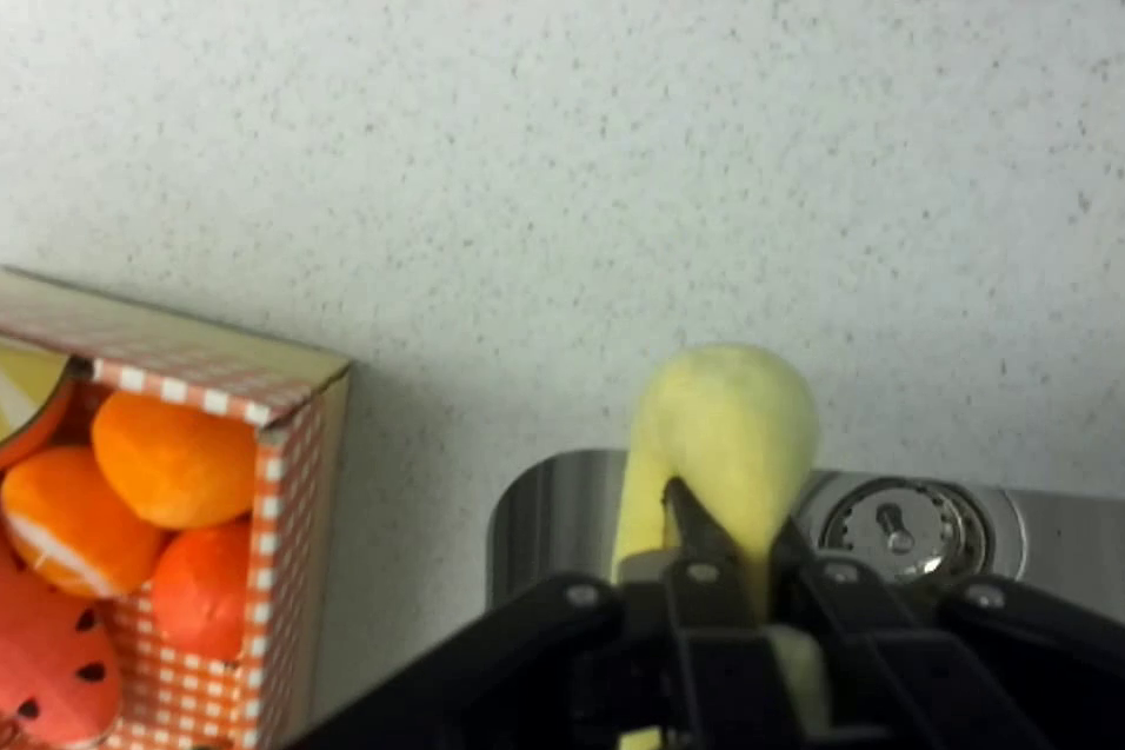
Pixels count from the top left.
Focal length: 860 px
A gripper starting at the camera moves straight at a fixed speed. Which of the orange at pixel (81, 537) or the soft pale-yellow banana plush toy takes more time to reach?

the orange

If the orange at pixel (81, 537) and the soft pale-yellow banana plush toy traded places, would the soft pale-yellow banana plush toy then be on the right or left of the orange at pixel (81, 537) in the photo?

left

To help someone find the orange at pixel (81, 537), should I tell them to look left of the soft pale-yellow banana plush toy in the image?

yes

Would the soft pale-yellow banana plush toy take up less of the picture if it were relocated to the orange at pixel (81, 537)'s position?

yes

